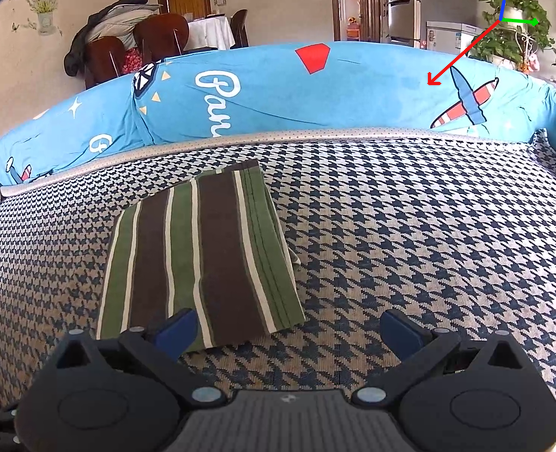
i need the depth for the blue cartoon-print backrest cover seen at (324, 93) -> 45.2 cm.
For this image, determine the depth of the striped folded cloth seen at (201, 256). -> 23.7 cm.
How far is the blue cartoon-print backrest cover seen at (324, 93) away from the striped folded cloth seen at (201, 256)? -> 36.7 cm.
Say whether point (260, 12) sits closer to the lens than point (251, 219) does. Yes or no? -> No.
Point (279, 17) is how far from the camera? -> 314.2 cm.
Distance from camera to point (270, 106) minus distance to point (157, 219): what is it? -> 19.1 cm.
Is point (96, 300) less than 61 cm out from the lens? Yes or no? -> Yes.
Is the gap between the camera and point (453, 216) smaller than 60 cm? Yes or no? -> Yes.
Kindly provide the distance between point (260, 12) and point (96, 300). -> 421.6 cm.
